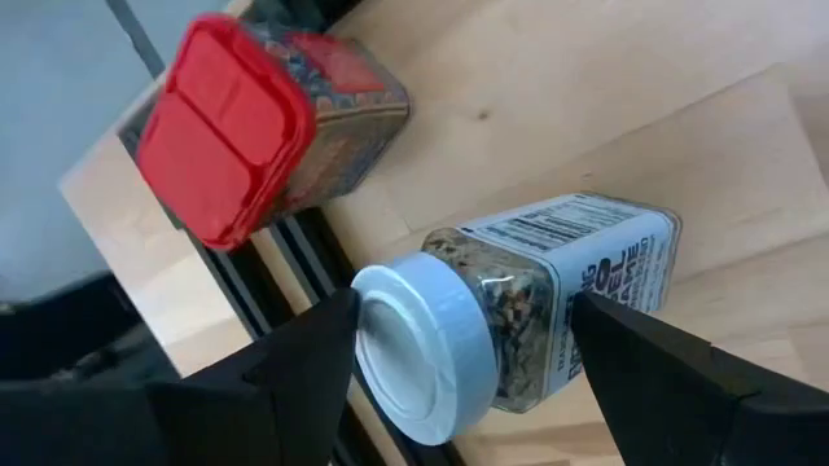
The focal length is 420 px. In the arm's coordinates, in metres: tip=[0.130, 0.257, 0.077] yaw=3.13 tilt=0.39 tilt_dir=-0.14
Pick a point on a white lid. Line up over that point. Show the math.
White lid: pixel (438, 347)
Spot straight below the gripper: (457, 310)
Gap right in the picture ≈ 0.003 m
Gap up in the picture ≈ 0.003 m
Picture right, in the arm's axes = (cos(yaw), sin(yaw)) = (cos(3.13), sin(3.13)) = (-1.000, 0.012)
Picture up, in the arm's axes = (-sin(yaw), cos(yaw)) = (-0.012, -1.000)
Move = gap right × picture right + gap up × picture up = 0.003 × (-1.000, 0.012) + 0.003 × (-0.012, -1.000) = (-0.003, -0.003) m
New position = tip + move = (0.130, 0.257) + (-0.003, -0.003) = (0.127, 0.254) m
Distance to move = √((-0.003)² + (-0.003)²) = 0.004 m
Lined up to begin with (within 0.02 m)? 0.004 < 0.02, so yes
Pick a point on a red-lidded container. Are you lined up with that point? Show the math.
Red-lidded container: pixel (259, 123)
Spot straight below the gripper: (457, 310)
Gap right in the picture ≈ -0.058 m
Gap up in the picture ≈ 0.047 m
Picture right, in the arm's axes = (cos(yaw), sin(yaw)) = (cos(3.13), sin(3.13)) = (-1.000, 0.012)
Picture up, in the arm's axes = (-sin(yaw), cos(yaw)) = (-0.012, -1.000)
Move = gap right × picture right + gap up × picture up = -0.058 × (-1.000, 0.012) + 0.047 × (-0.012, -1.000) = (0.057, -0.048) m
New position = tip + move = (0.130, 0.257) + (0.057, -0.048) = (0.187, 0.209) m
Distance to move = √(0.057² + (-0.048)²) = 0.075 m
Lined up (within 0.02 m)? 0.075 ≥ 0.02, so no
